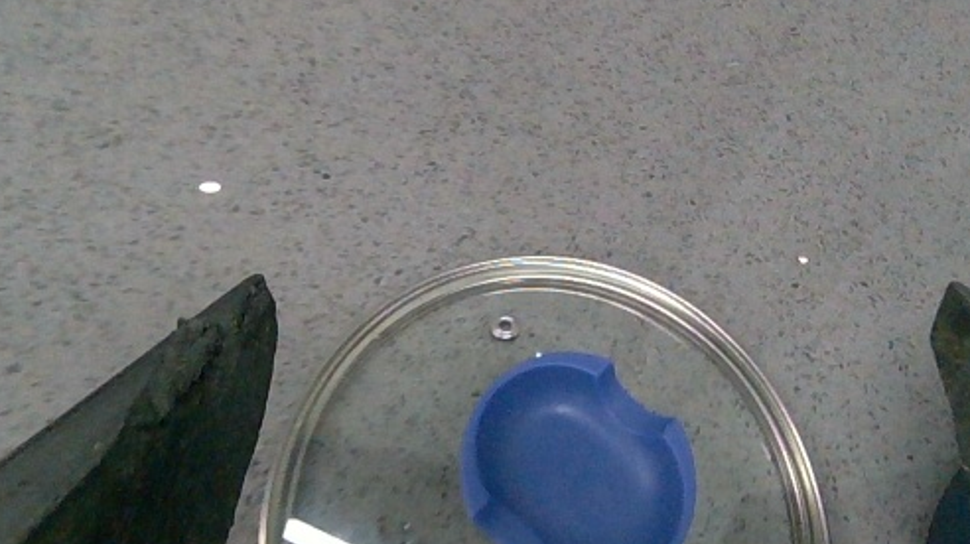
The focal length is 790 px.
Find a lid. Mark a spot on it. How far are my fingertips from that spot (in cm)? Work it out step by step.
Where the fingertips would meet: at (605, 308), depth ≈ 10.2 cm
Lid: at (371, 537), depth ≈ 22.8 cm
Ahead = object depth - fingertip depth = 22.8 - 10.2 = 12.6 cm
Right of the fingertips ≈ -5.5 cm
Down from the fingertips ≈ 9.0 cm
Straight-line distance = sqrt(ahead^2 + right^2 + down^2) = sqrt(12.6^2 + (-5.5)^2 + 9.0^2) = 16.4 cm
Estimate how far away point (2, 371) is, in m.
0.242
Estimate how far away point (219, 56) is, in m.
0.331
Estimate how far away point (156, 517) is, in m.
0.073
